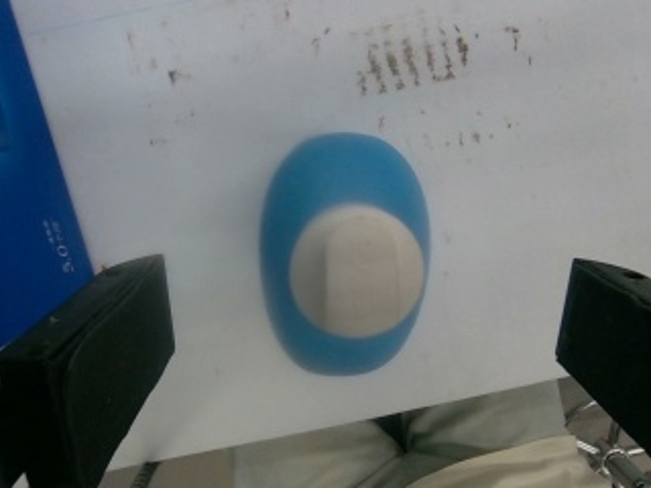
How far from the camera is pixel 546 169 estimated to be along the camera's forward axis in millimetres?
296

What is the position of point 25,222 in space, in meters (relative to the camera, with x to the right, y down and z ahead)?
(-0.160, -0.011, 0.231)

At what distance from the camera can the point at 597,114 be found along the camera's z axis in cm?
29.0

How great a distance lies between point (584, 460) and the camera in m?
0.485

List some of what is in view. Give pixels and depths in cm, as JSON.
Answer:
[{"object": "bottle", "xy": [346, 255], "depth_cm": 9.8}]

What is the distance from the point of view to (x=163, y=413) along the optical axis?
31.3cm

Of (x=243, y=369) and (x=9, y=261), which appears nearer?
(x=9, y=261)

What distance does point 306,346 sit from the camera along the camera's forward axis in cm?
12.5

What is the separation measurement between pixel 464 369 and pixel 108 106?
11.71 inches

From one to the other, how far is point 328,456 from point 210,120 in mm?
371

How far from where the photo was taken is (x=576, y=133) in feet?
0.957

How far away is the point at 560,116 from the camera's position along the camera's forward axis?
0.289 meters

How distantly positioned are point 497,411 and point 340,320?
427 mm

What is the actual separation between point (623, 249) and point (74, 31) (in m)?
0.386

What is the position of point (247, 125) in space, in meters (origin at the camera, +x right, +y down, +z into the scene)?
(-0.050, -0.075, 0.279)

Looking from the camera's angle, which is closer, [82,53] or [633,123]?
[82,53]

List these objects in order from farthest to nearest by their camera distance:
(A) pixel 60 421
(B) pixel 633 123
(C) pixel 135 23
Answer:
(B) pixel 633 123 → (C) pixel 135 23 → (A) pixel 60 421

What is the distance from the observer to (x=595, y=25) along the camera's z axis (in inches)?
11.01
